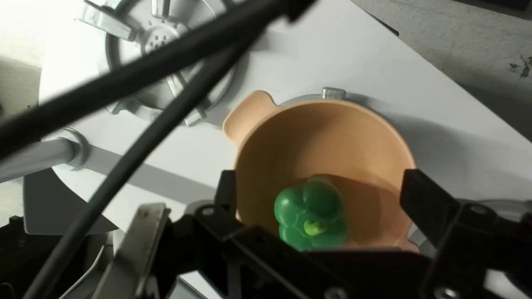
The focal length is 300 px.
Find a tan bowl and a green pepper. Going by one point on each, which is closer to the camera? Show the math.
Tan bowl: at (300, 140), depth ≈ 22.7 cm
Green pepper: at (307, 208), depth ≈ 19.0 cm
Compare the depths: 19.0 < 22.7
Answer: green pepper
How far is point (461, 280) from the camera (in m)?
0.072
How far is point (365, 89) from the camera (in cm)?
25.4
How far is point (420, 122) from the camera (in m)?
0.252
